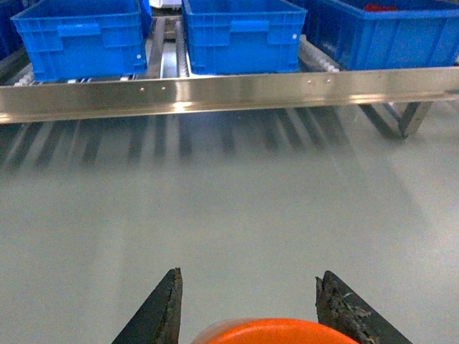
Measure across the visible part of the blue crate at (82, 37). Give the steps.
Actual span ≈ 30.3 cm
Endpoints: (24, 42), (141, 32)
Span in the image = √((141 − 24)² + (42 − 32)²) = 117 px
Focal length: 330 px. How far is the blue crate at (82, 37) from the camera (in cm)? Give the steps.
Distance from the camera = focal length × actual span / span in the image = 330 × 30.3 / 117 = 85.5 cm
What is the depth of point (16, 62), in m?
1.055
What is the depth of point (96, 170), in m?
1.172
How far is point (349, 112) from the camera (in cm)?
143.8
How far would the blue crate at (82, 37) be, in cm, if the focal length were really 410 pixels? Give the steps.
Distance from the camera = focal length × actual span / span in the image = 410 × 30.3 / 117 = 106.2 cm
